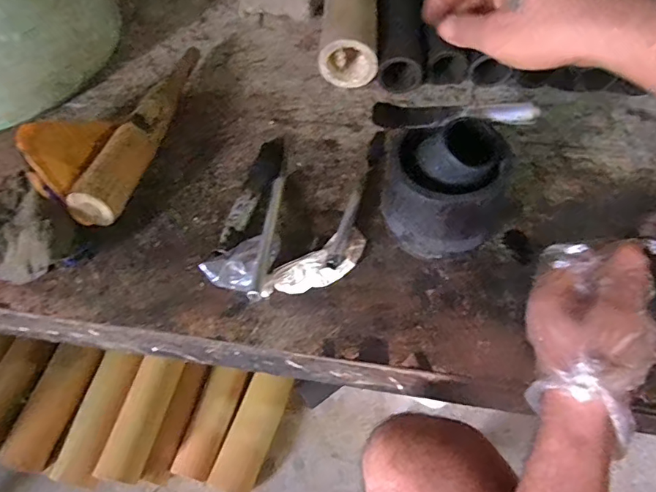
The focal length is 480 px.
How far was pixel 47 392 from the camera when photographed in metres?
0.86

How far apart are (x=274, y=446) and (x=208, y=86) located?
0.63 metres

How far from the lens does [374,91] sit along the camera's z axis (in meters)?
0.60

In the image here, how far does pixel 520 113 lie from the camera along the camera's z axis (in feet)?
1.35

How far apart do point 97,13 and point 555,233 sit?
60.4cm

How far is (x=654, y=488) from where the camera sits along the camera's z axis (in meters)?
0.84

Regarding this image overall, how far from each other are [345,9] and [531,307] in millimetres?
422

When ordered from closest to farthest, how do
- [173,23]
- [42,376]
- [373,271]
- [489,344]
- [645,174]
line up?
[489,344] < [373,271] < [645,174] < [173,23] < [42,376]

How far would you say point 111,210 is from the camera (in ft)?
1.57

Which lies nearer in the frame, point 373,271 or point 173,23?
point 373,271

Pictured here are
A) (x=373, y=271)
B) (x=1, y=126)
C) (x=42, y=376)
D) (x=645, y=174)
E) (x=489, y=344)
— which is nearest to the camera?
(x=489, y=344)

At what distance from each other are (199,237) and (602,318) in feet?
1.22

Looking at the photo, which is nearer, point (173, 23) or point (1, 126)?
point (1, 126)

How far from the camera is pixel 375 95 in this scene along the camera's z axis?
23.77 inches

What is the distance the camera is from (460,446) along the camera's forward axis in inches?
13.78

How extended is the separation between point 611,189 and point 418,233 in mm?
243

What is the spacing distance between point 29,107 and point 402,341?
53.3cm

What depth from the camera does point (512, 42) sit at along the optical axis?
0.30 m

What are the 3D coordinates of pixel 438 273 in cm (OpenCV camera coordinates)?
(10.9, 2.7, 46.6)

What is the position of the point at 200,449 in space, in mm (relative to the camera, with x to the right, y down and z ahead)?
(-219, 348, 821)

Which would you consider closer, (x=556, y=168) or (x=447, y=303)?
(x=447, y=303)

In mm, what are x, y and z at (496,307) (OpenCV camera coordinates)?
(157, 58, 444)

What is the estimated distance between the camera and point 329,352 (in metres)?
0.43
